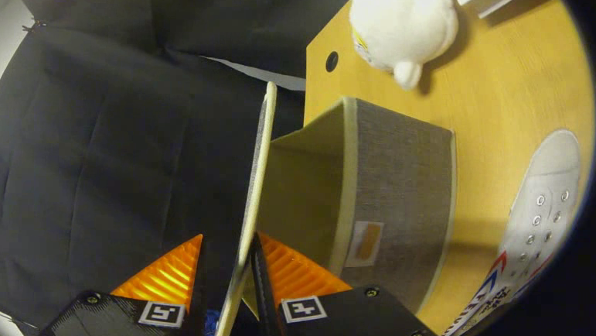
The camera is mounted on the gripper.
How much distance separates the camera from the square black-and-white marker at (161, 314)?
6.1 cm from the camera.
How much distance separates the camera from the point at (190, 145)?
93.4 cm from the camera.
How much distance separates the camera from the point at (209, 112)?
94.5 cm from the camera.
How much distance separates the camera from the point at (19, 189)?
62.0 cm from the camera.
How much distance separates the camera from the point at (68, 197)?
73.9 cm from the camera.
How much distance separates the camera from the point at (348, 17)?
51.6 cm from the camera.
